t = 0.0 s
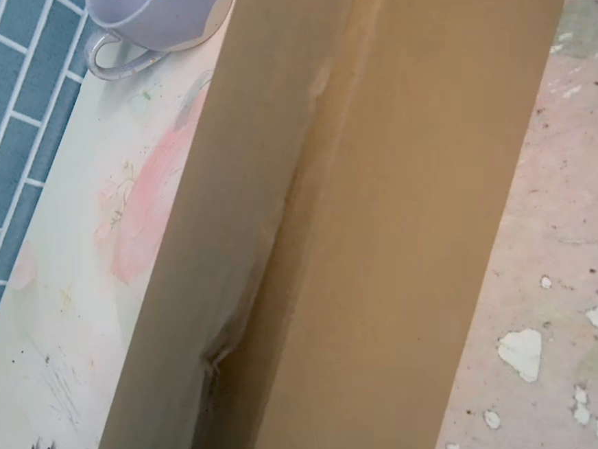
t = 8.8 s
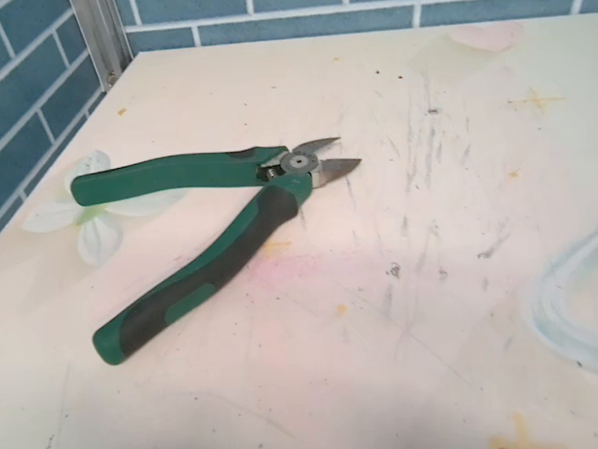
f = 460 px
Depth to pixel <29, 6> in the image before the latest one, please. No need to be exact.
17 inches

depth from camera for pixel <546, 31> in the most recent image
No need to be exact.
15 inches

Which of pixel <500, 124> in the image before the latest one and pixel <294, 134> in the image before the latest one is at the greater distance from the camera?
Pixel <500, 124> in the image before the latest one

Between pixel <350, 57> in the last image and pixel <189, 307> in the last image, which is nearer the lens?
Pixel <189, 307> in the last image

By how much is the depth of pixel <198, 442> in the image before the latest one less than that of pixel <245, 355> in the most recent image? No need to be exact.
5 inches

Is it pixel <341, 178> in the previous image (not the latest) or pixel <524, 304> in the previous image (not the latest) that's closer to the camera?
Pixel <341, 178> in the previous image (not the latest)

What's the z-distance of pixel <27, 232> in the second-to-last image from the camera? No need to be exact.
19 inches

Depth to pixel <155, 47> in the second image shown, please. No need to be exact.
18 inches

